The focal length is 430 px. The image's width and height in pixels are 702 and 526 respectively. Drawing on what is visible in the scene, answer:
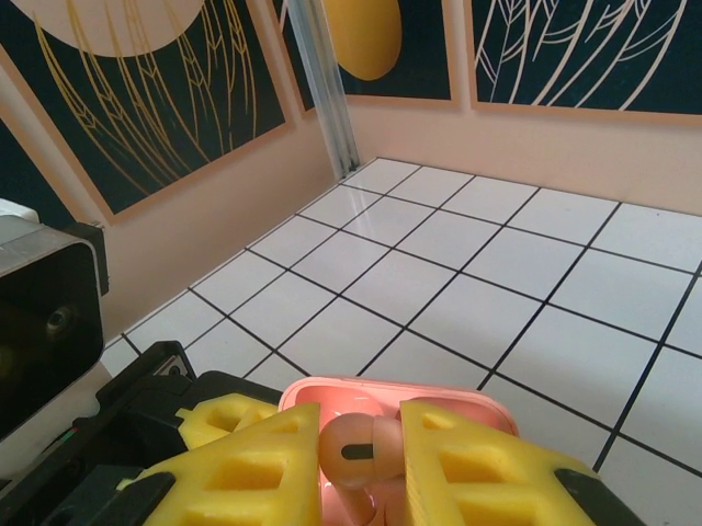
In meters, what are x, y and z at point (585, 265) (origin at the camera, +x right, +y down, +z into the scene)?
(0.247, -0.002, 0.453)

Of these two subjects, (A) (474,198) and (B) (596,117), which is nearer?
(B) (596,117)

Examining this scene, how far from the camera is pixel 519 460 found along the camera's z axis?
0.213 feet

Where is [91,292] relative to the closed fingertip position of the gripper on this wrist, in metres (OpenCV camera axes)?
(-0.068, -0.028, 0.017)

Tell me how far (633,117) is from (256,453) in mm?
541

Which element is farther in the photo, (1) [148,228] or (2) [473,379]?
(1) [148,228]

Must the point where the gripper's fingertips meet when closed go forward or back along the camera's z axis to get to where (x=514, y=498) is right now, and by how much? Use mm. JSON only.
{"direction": "back", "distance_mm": 36}

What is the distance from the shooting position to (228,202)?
690 millimetres

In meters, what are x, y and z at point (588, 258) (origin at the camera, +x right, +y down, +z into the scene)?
(0.254, -0.010, 0.461)

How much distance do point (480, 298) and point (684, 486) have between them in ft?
0.72

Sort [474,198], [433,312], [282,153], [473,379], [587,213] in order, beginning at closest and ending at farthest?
[473,379]
[433,312]
[587,213]
[474,198]
[282,153]

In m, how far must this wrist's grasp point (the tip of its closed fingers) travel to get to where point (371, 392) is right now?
0.01

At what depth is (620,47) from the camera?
1.423 ft

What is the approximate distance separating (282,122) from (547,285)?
493 mm

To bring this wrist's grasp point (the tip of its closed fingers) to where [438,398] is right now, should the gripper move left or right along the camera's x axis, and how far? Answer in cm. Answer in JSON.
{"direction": "right", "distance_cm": 1.8}

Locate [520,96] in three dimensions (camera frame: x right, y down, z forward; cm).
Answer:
(21.2, -21.3, 53.7)

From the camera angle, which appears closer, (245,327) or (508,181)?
(245,327)

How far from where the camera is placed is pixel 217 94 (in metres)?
0.63

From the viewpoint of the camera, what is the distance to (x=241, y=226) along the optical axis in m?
0.72

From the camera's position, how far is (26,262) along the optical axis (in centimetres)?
9.1

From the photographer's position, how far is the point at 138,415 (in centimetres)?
12.8

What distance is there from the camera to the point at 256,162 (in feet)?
2.32

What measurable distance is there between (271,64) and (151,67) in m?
0.19

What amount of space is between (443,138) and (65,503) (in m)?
0.64

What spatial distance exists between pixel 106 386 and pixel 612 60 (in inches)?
20.83

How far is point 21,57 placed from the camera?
1.536 ft

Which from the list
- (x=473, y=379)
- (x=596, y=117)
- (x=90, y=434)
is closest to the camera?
(x=90, y=434)
